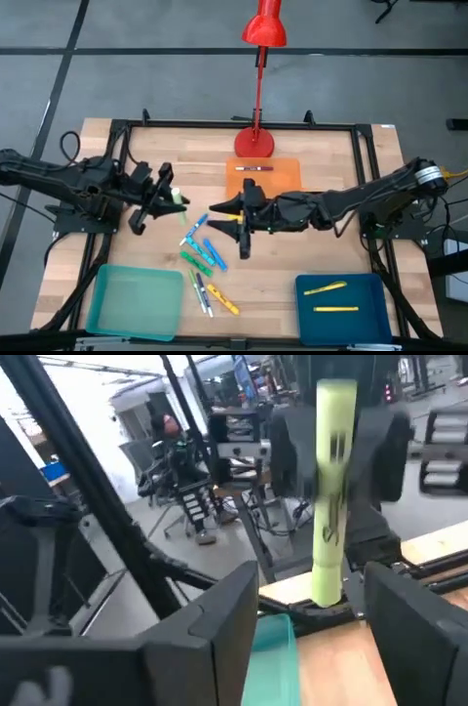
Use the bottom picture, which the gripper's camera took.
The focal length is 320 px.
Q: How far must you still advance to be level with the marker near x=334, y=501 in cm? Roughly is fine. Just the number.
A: 6
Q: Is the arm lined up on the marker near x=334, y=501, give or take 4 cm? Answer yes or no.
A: yes
